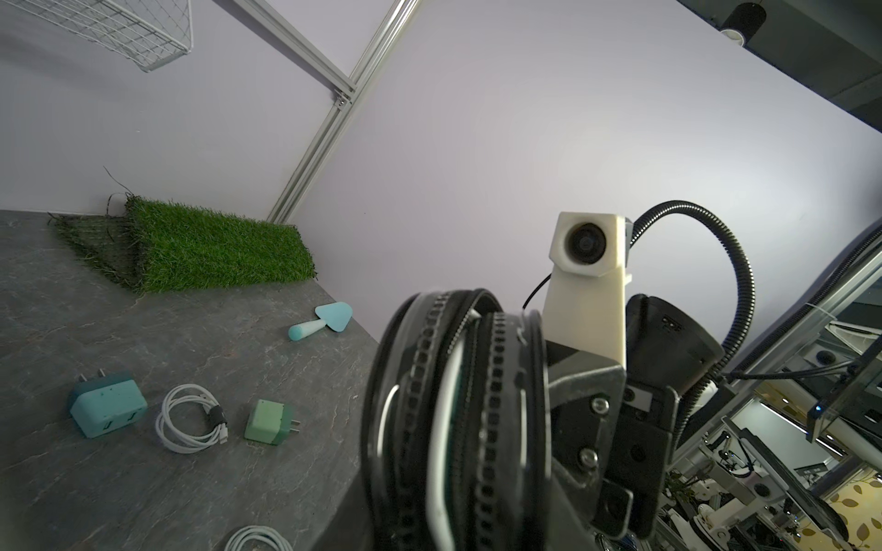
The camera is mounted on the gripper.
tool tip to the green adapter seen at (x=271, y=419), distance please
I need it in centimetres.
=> about 39 centimetres
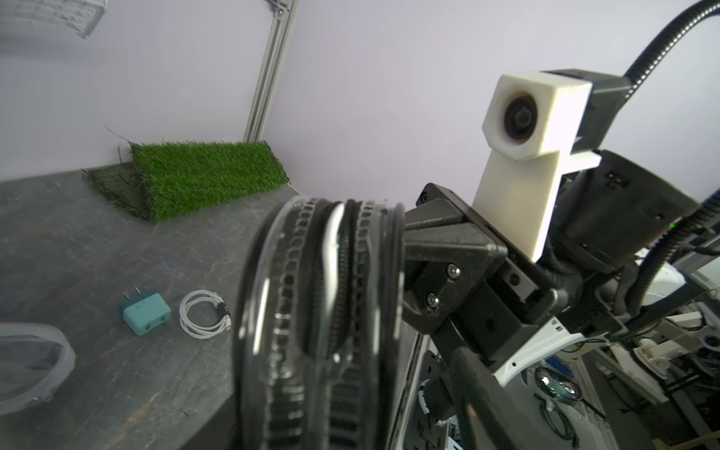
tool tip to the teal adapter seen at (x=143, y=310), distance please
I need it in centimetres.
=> about 39 centimetres
